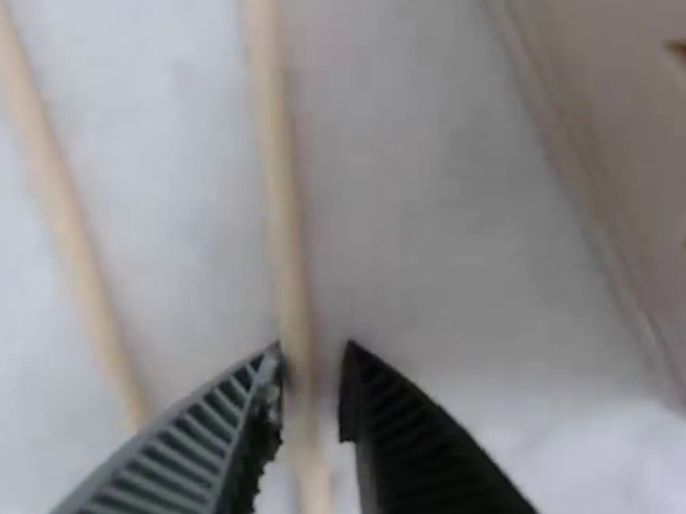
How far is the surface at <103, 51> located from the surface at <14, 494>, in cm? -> Approximately 10.5 centimetres.
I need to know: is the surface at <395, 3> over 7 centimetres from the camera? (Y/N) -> Y
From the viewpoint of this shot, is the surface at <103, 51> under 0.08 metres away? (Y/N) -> N
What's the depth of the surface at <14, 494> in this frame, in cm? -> Close to 14.6 centimetres.
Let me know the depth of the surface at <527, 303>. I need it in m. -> I'd estimate 0.128 metres.
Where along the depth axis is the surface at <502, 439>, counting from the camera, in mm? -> 138 millimetres, roughly.
